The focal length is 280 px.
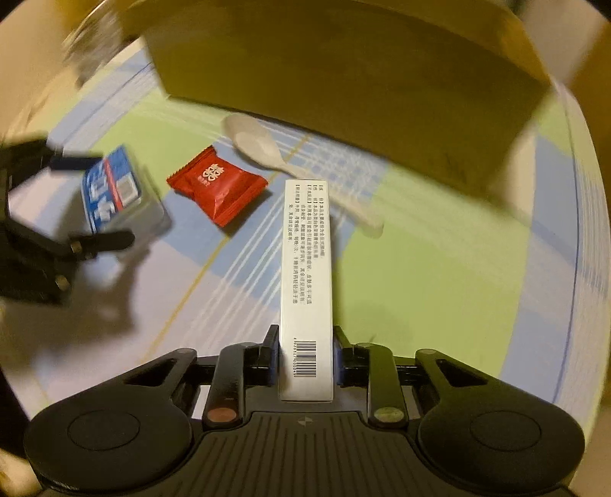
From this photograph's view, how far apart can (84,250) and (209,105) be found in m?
0.19

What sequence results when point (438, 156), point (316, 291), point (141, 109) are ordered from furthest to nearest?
point (141, 109)
point (438, 156)
point (316, 291)

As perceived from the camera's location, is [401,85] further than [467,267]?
No

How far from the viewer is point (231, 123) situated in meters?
0.23

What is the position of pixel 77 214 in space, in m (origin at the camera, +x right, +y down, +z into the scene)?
(-0.214, -0.046, 0.202)

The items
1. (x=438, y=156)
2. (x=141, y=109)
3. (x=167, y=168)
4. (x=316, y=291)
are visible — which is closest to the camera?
(x=316, y=291)

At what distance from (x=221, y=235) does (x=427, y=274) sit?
0.493 ft

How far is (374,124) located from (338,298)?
13.2cm

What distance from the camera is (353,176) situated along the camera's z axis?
0.22 metres

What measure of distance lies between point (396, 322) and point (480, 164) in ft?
0.44

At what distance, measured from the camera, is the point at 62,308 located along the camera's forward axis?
17.4 centimetres

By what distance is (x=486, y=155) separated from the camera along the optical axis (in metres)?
0.17

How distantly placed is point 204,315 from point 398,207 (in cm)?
16.1

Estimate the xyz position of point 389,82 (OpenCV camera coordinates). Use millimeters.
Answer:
(56, -119, 154)

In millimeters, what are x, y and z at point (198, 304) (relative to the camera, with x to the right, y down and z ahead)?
(-71, 28, 179)

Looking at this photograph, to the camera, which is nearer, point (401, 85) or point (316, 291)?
point (316, 291)

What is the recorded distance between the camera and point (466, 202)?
21.3 cm

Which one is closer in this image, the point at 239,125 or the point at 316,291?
the point at 316,291

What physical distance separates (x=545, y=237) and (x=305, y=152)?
245 millimetres

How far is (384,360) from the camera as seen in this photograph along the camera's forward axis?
84 mm

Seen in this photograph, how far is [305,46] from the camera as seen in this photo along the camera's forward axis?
152mm

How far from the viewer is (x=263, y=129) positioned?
0.23 m

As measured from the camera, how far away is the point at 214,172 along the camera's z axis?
0.19 m
